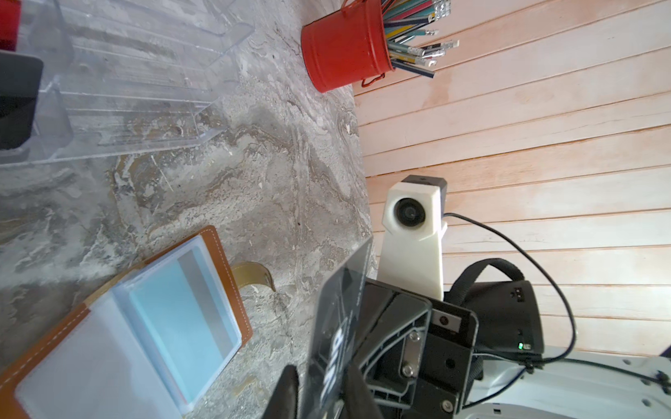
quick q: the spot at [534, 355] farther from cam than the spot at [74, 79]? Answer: yes
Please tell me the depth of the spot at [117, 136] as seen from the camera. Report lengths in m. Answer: approx. 0.163 metres
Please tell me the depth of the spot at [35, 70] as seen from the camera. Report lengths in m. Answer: approx. 0.100 metres
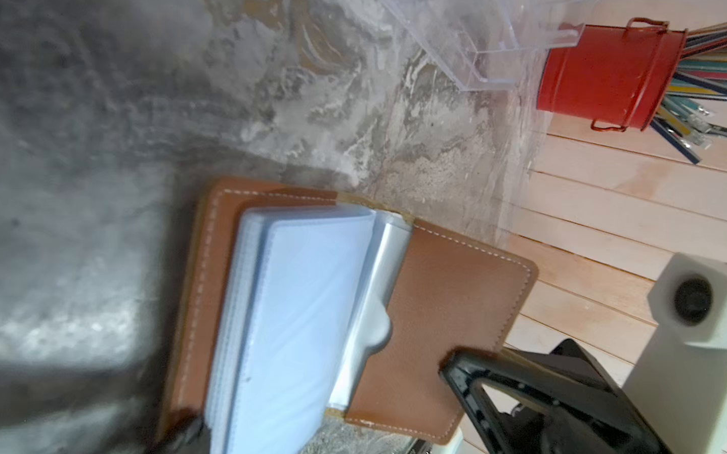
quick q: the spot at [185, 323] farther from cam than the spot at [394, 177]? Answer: no
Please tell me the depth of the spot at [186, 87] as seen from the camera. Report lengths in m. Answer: approx. 0.078 metres
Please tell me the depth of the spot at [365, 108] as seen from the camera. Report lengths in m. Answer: approx. 0.133 metres
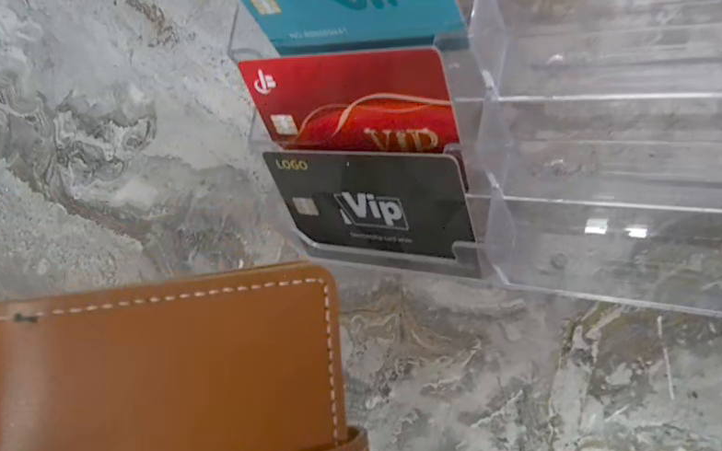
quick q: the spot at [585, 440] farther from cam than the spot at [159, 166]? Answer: no
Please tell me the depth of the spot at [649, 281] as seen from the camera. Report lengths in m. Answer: approx. 0.208 metres
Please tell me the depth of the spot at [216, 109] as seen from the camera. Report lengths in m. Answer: approx. 0.350 metres
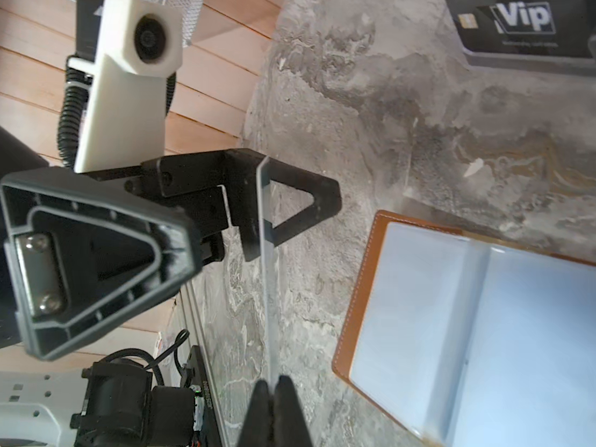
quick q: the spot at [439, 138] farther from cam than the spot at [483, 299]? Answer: yes
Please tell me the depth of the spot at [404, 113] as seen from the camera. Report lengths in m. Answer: approx. 0.269 metres
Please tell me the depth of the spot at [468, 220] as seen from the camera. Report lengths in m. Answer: approx. 0.208 metres
